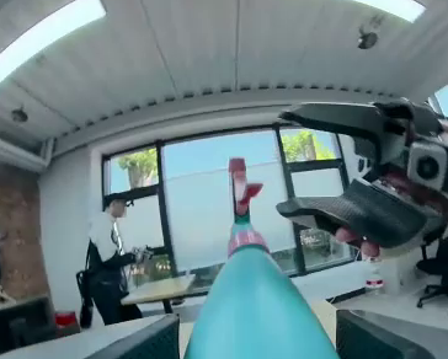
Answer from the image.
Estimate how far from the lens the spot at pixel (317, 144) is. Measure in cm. 259.2 centimeters.
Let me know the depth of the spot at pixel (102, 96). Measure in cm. 206.6 centimeters.
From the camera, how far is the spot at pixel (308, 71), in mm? 2087 millimeters.
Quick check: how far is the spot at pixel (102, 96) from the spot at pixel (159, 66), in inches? 30.8 inches.
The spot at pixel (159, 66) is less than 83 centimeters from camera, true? Nope.
